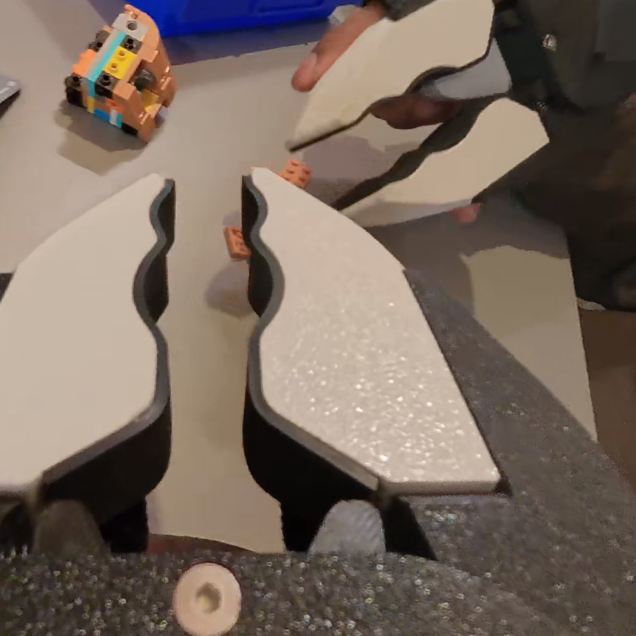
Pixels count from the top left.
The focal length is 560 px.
Find out if the point at (563, 41) is farther than 20 in from the camera
Options: No | Yes
No
Is the point at (607, 339) farther from the camera than the point at (437, 149), or is it the other way around?
Options: the point at (607, 339) | the point at (437, 149)
the point at (607, 339)
Which is closer: the point at (206, 64), the point at (108, 176)?
Options: the point at (206, 64) | the point at (108, 176)
the point at (108, 176)
